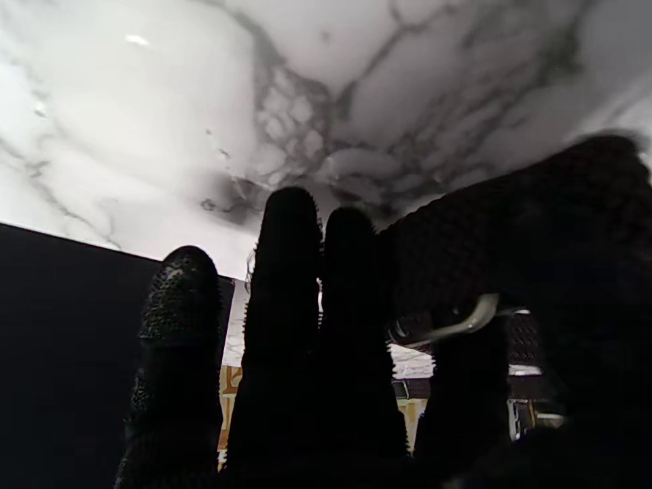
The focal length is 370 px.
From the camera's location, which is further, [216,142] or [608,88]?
[216,142]

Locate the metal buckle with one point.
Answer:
[458, 327]

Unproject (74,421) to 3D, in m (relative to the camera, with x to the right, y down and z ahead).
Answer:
(-0.095, 0.067, 0.145)

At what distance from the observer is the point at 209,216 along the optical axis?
0.461 feet

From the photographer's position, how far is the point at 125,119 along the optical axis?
97 mm

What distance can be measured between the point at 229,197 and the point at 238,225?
0.066 feet

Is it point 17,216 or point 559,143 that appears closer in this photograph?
point 559,143

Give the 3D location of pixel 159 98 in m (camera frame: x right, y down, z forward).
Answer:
(-0.039, -0.034, 0.090)

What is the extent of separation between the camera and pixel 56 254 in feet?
0.53

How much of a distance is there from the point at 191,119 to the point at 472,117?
69 millimetres

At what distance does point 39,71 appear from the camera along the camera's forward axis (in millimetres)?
86

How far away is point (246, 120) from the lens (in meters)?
0.09

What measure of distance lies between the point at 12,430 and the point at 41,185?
87 millimetres

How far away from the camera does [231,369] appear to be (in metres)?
0.71

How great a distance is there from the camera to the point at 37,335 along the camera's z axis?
0.15 meters

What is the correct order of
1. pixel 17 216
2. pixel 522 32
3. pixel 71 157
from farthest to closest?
pixel 17 216 → pixel 71 157 → pixel 522 32

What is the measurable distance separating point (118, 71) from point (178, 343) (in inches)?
2.63

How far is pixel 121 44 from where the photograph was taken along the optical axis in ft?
0.26
